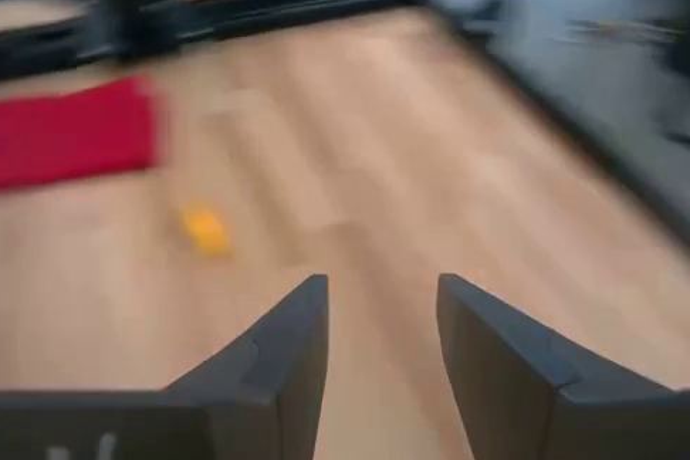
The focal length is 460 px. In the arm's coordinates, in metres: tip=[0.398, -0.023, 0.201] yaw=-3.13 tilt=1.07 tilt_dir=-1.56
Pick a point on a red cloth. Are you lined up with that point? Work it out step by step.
Red cloth: at (23, 142)
Going straight down, the gripper lands: below the picture
Error right in the picture ~ -0.301 m
Error up in the picture ~ 0.258 m
Picture right, in the arm's axes = (cos(yaw), sin(yaw)) = (cos(-3.13), sin(-3.13)) = (-1.000, -0.012)
Picture up, in the arm's axes = (-sin(yaw), cos(yaw)) = (0.012, -1.000)
Move = error right * picture right + error up * picture up = -0.301 * (-1.000, -0.012) + 0.258 * (0.012, -1.000) = (0.304, -0.254) m
New position = tip + move = (0.398, -0.023) + (0.304, -0.254) = (0.702, -0.277) m
Distance to move = sqrt(0.304**2 + (-0.254)**2) = 0.396 m
Lined up (within 0.02 m)? 0.396 >= 0.02, so no
